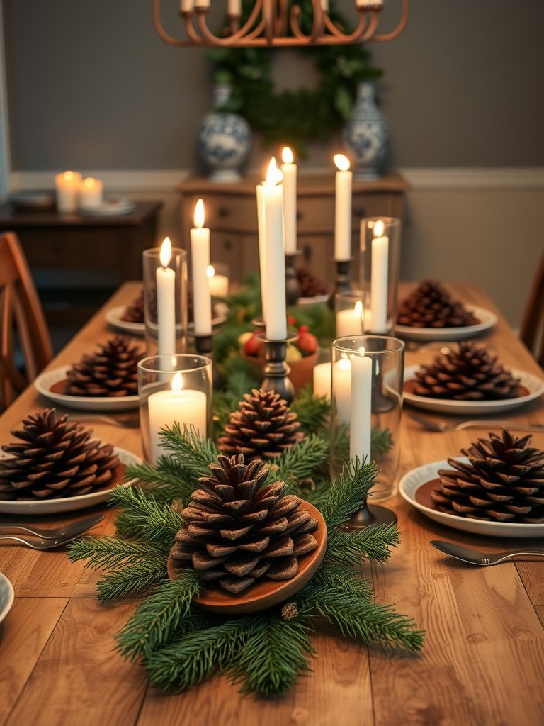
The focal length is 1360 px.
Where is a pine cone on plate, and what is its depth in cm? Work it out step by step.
Position in the image: (243, 527)
Opposite edges: (183, 523), (314, 531)
Span in pixels = √((314 - 183)² + (531 - 523)²) = 131 px
Physical span ≈ 13.4 cm
Depth = focal length · physical span / span in pixels = 1360 · 13.4 / 131 = 139.1 cm
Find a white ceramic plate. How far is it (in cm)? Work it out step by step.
Position in the image: (81, 400)
Opposite edges: (34, 381), (137, 407)
Span in pixels = √((137 - 34)² + (407 - 381)²) = 106 px
Physical span ≈ 16.4 cm
Depth = focal length · physical span / span in pixels = 1360 · 16.4 / 106 = 210.4 cm
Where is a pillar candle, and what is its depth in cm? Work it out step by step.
Position in the image: (274, 255)
Opposite edges: (273, 157), (277, 339)
Span in pixels = √((277 - 273)² + (339 - 157)²) = 182 px
Physical span ≈ 22.9 cm
Depth = focal length · physical span / span in pixels = 1360 · 22.9 / 182 = 171.1 cm
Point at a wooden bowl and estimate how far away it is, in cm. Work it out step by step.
Position in the image: (264, 586)
Opposite edges: (203, 608), (325, 547)
Span in pixels = √((325 - 203)² + (608 - 547)²) = 136 px
Physical span ≈ 13.8 cm
Depth = focal length · physical span / span in pixels = 1360 · 13.8 / 136 = 138.0 cm
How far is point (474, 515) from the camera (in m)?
1.623
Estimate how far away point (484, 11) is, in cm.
459.5
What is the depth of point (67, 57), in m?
4.760
